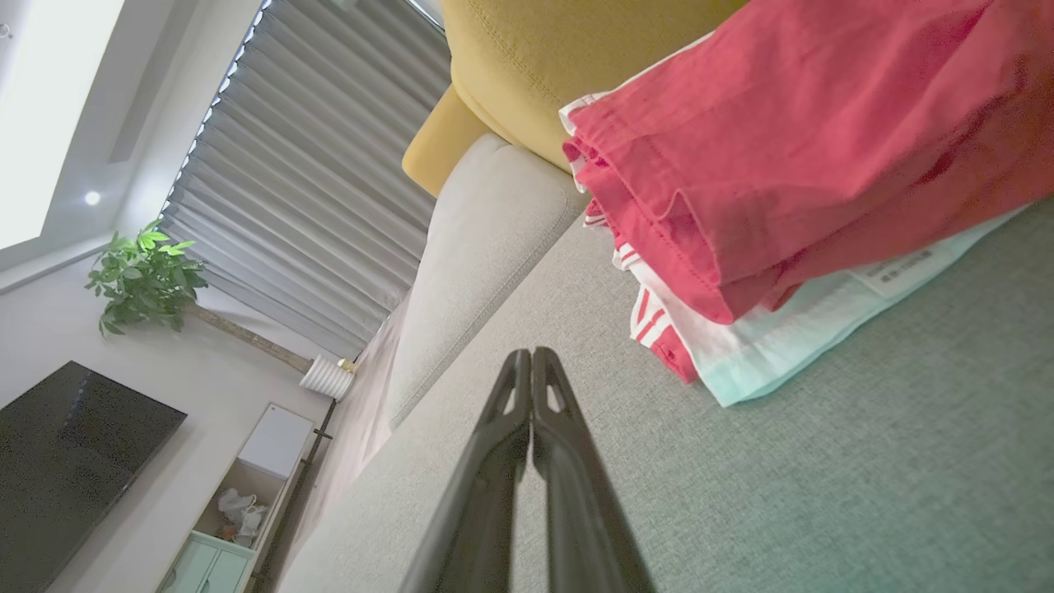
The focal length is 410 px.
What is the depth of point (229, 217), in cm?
352.3
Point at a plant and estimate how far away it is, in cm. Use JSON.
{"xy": [144, 281], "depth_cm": 279.4}
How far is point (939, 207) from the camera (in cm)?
11.5
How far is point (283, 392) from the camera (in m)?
3.35
